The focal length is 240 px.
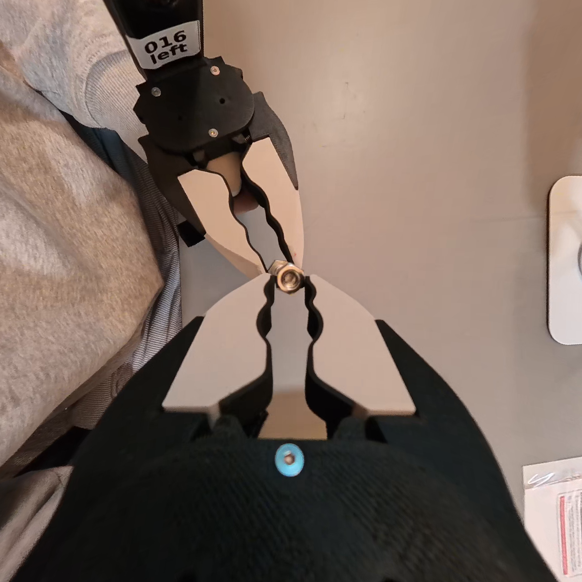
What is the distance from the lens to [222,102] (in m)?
0.163

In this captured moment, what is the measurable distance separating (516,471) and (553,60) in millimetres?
553

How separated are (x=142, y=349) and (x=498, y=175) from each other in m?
0.532

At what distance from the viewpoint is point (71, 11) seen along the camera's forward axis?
18.6 centimetres

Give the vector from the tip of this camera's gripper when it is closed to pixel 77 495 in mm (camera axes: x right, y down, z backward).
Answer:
(-42, 47, 98)

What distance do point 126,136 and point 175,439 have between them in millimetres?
270

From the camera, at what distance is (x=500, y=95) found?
0.316 m

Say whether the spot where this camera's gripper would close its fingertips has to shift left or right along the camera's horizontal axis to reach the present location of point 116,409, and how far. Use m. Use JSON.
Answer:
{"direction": "left", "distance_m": 0.045}

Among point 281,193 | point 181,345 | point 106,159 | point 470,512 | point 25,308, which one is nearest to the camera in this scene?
point 470,512

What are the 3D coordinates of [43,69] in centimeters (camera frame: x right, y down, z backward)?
(-21.0, -18.8, -20.7)

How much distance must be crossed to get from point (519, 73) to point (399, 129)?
182 millimetres

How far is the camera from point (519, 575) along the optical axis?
3.8 cm

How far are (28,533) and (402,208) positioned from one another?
0.461m

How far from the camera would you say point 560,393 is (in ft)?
1.115

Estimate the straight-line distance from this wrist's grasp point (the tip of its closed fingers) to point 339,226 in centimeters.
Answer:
18.1

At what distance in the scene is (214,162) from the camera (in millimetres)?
179

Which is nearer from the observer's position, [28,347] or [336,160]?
[28,347]

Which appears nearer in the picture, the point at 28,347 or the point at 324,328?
the point at 324,328

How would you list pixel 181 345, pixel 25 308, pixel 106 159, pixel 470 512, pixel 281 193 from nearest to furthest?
pixel 470 512
pixel 181 345
pixel 281 193
pixel 25 308
pixel 106 159

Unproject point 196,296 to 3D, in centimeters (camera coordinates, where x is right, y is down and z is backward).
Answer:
(-11.0, 0.7, -28.5)

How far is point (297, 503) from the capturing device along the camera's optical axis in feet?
0.146

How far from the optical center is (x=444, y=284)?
31.7 centimetres

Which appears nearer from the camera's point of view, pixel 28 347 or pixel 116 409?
pixel 116 409

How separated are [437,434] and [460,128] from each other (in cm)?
39.4

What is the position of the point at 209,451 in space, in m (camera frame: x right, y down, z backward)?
(-0.017, 0.034, -0.051)

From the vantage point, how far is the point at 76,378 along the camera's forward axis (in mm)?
199

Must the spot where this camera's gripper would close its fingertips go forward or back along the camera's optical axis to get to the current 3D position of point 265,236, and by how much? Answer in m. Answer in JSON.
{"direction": "forward", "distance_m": 0.146}
